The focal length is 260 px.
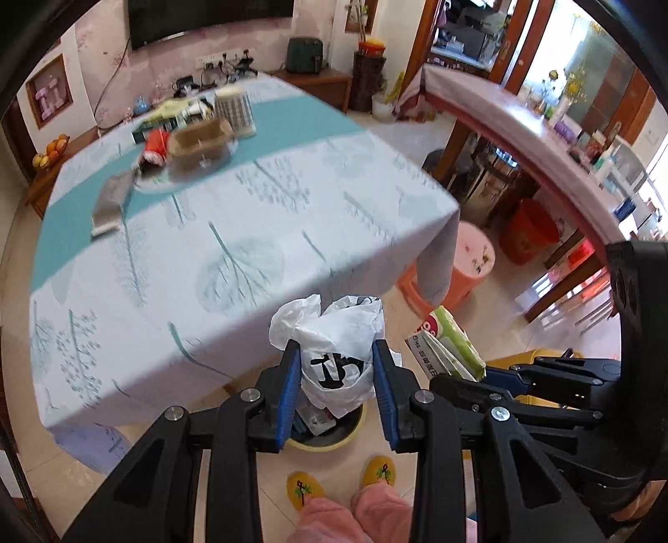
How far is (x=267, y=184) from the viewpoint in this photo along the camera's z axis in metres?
0.308

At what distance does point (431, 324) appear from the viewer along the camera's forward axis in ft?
0.549

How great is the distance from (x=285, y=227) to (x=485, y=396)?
245 millimetres

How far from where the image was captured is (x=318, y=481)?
64.4 centimetres

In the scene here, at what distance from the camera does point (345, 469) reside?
0.675 meters

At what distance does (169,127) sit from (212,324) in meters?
0.418

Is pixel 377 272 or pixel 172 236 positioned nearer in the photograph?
pixel 172 236

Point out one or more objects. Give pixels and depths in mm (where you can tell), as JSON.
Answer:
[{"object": "checked cup", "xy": [234, 111], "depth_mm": 319}, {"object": "silver pouch", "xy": [110, 205]}, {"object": "red packet", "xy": [155, 146], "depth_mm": 291}, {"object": "cardboard tray", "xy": [201, 140]}, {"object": "white plastic bag", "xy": [334, 351], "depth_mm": 114}]

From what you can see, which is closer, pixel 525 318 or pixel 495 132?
pixel 495 132

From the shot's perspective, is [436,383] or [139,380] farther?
[139,380]

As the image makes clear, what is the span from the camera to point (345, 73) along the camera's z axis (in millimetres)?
1470

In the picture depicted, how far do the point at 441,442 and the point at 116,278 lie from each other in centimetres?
32.4

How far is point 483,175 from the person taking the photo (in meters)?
1.100

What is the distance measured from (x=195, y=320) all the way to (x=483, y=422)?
0.230m

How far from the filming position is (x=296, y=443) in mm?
506

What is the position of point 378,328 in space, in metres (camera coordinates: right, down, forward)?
(0.022, 0.022, 0.121)

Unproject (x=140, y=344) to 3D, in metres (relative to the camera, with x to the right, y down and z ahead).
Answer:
(-0.185, 0.060, 0.191)

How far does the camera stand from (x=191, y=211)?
0.900 feet
